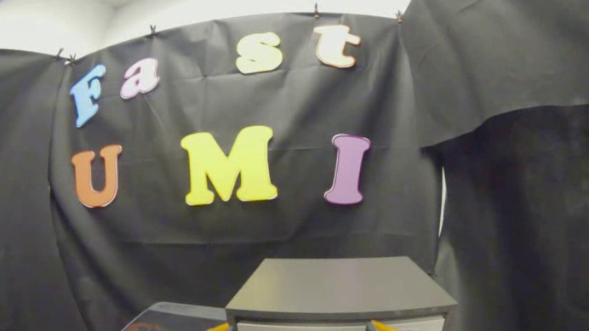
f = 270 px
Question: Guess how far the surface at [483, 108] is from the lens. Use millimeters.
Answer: approx. 458 millimeters

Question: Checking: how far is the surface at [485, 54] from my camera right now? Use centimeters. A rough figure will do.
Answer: approx. 43 centimeters

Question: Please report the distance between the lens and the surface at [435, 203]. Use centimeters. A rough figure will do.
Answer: approx. 63 centimeters

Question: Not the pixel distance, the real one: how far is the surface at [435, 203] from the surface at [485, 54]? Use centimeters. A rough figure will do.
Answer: approx. 45 centimeters

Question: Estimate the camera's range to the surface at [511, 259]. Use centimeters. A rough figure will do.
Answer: approx. 40 centimeters

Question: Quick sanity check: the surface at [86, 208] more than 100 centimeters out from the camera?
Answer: nope

